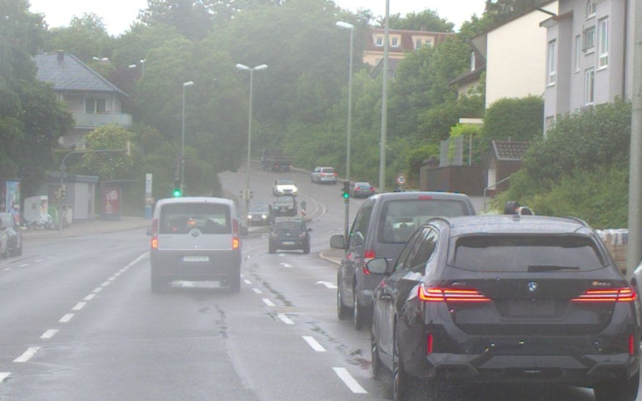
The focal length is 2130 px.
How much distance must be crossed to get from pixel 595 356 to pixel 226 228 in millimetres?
25216

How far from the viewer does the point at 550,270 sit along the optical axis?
16.0 metres

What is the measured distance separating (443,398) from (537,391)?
2.25 feet

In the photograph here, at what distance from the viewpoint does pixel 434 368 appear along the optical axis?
15720mm

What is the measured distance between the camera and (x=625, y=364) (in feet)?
51.7

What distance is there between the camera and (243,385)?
62.9 feet

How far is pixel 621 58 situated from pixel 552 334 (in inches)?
2172

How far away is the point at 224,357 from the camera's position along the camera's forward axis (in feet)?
74.5

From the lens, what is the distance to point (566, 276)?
1586cm

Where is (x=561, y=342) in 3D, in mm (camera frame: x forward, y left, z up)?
(15727, -1757, -1034)

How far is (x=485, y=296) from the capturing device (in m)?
15.7

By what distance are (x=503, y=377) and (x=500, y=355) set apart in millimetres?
203

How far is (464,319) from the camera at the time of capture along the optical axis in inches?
621

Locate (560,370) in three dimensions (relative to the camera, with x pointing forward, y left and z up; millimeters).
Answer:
(15767, -1761, -1248)

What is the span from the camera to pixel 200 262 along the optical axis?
1588 inches

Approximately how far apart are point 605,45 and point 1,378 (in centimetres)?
5724

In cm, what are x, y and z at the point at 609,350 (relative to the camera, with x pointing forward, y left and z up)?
(1580, -212, -110)

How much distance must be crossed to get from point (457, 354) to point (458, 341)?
126 mm
